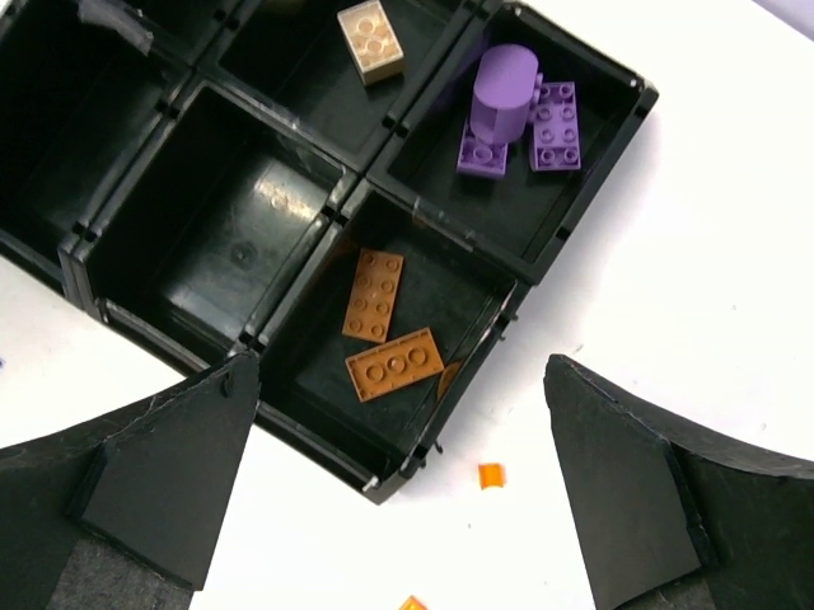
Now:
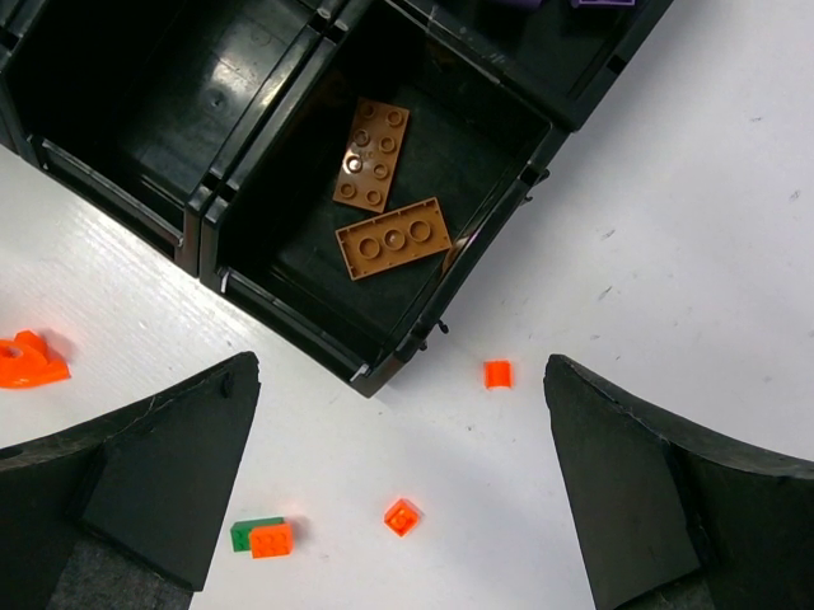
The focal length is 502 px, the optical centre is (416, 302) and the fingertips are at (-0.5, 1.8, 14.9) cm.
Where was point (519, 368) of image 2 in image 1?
[509, 469]
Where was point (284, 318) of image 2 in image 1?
[304, 439]
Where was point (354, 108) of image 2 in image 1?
[357, 258]
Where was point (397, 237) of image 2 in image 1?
[397, 362]
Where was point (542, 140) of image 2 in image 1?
[510, 292]
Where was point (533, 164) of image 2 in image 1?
[504, 312]
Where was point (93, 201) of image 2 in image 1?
[144, 347]
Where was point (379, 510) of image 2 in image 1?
[393, 606]
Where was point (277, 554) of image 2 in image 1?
out of view
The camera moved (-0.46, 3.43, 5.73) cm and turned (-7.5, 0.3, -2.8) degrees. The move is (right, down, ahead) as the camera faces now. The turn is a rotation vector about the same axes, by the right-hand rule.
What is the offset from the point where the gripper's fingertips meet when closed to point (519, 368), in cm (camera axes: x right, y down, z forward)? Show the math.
Match in image 1: (509, 469)
Lens distortion: small
Corrected for the turn = (509, 469) rotated by (7.5, -0.3, 2.8) degrees = (497, 403)
Disparity in y = 403 − 368 = 35 px
Pixels from centre = 403 − 302 = 101 px
Depth = (focal length × move down − pixels from centre × move ahead) ÷ disparity = (502 × 3.43 − 101 × 5.73) ÷ 35 = (1721.86 − 578.73) ÷ 35 = 1143.13 ÷ 35 = 32.7 cm
Right of the camera = (x − centre x) × depth ÷ focal length = (519 − 416) × 32.7 ÷ 502 = 6.7 cm
Down from the camera = (y − centre y) × depth ÷ focal length = (368 − 302) × 32.7 ÷ 502 = 4.3 cm
From the fingertips = (right, down, depth) − fingertips = (6.7, 4.3, 32.7) − (-0.5, 1.8, 14.9) = (7.2, 2.5, 17.8) cm
Is that point where the fingertips would close? no
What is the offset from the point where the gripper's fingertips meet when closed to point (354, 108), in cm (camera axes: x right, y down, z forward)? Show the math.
Match in image 1: (357, 258)
Lens distortion: small
Corrected for the turn = (357, 258) rotated by (7.5, -0.3, 2.8) degrees = (357, 188)
Disparity in y = 188 − 108 = 80 px
Pixels from centre = 188 − 302 = -114 px
Depth = (focal length × move down − pixels from centre × move ahead) ÷ disparity = (502 × 3.43 − (-114) × 5.73) ÷ 80 = (1721.86 − (-653.22)) ÷ 80 = 2375.08 ÷ 80 = 29.7 cm
Right of the camera = (x − centre x) × depth ÷ focal length = (354 − 416) × 29.7 ÷ 502 = -3.7 cm
Down from the camera = (y − centre y) × depth ÷ focal length = (108 − 302) × 29.7 ÷ 502 = -11.5 cm
From the fingertips = (right, down, depth) − fingertips = (-3.7, -11.5, 29.7) − (-0.5, 1.8, 14.9) = (-3.2, -13.3, 14.8) cm
Is that point where the fingertips would close? no
